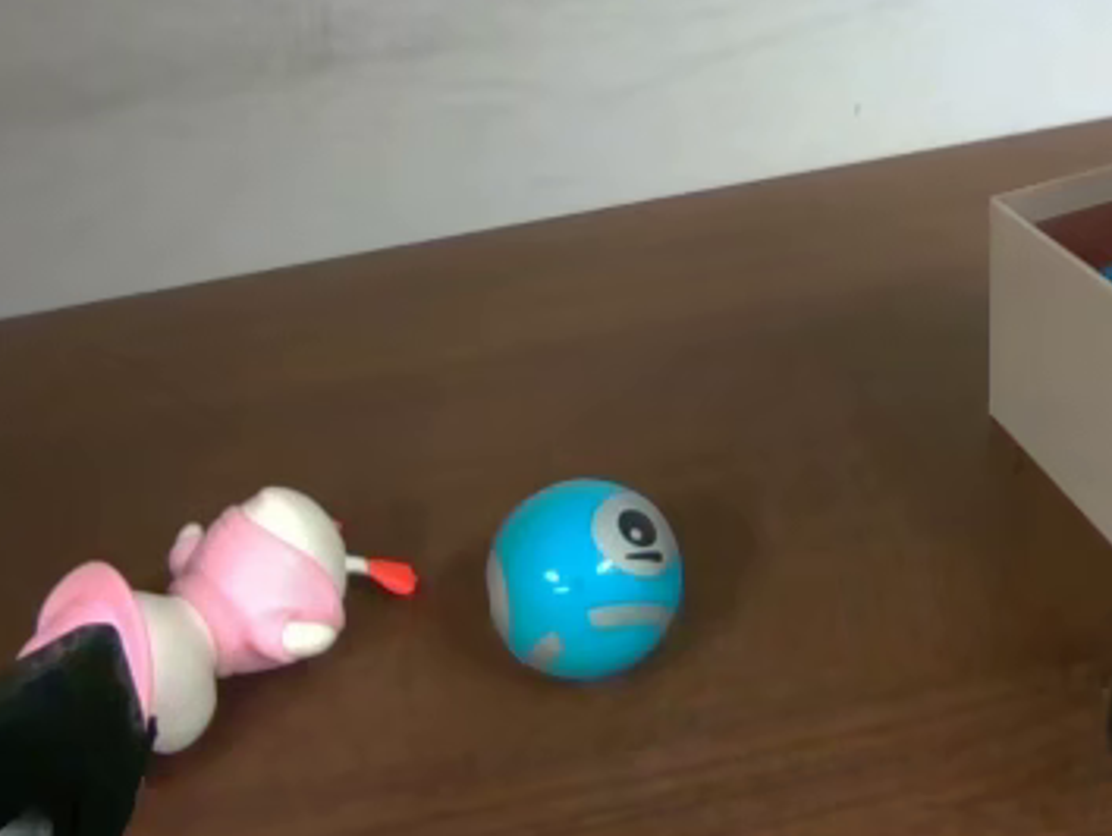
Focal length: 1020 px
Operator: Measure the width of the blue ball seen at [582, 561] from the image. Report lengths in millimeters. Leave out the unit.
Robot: 56
